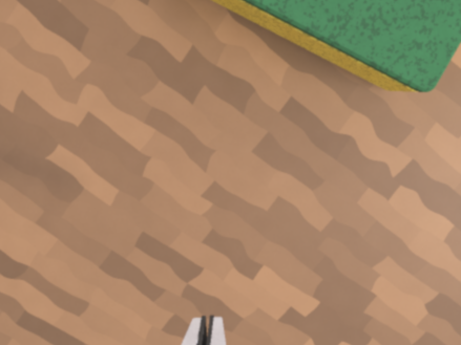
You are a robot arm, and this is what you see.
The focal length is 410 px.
Q1. I'm checking: the surface at (455,182) further than 430 millimetres from the camera? Answer yes or no.
A1. No.

Q2. Report the depth value at the surface at (319,90). Use mm. Roughly is fine. Write numbers in words.
A2. One hundred seventy-three millimetres.

Q3. What depth does the camera see the surface at (127,261) at in mm? Roughly is fine. Write numbers in words.
A3. One hundred ninety-two millimetres.

Q4. Range to the surface at (408,130) in mm? Roughly is fine. Write numbers in words.
A4. One hundred seventy-four millimetres.

Q5. Verify: the surface at (411,25) has smaller depth from the camera than the surface at (156,276). Answer yes or no.
A5. Yes.

Q6. What's the camera's distance to the surface at (45,230) in mm? Roughly is fine. Write numbers in words.
A6. One hundred ninety millimetres.

Q7. I'd like to know the distance between the surface at (319,90) and the surface at (127,261). Use mm. Roughly is fine. Write numbers in words.
A7. One hundred seventeen millimetres.

